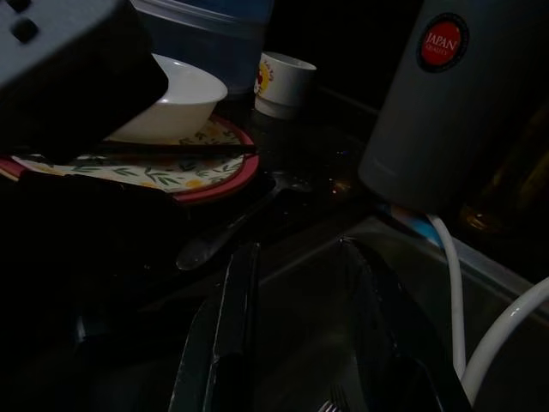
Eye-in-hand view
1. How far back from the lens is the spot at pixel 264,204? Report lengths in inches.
11.3 inches or so.
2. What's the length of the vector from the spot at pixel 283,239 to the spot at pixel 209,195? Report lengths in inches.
I'd say 3.0 inches.
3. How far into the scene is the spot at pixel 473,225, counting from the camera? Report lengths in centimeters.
Roughly 38.0 centimeters from the viewpoint.
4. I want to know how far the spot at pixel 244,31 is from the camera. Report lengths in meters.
Around 0.492 meters.
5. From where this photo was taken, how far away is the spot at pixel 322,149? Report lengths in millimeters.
I'd say 459 millimeters.
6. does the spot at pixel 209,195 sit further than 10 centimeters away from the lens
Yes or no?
yes
